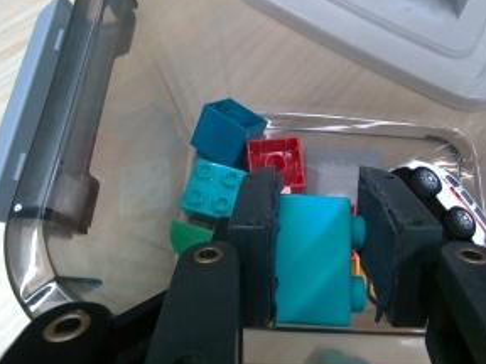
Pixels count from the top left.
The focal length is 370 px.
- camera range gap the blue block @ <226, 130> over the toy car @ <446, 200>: 3.2 centimeters
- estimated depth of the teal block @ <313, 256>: 9.2 centimeters
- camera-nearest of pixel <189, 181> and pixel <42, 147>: pixel <42, 147>
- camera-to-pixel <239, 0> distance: 29.5 centimeters
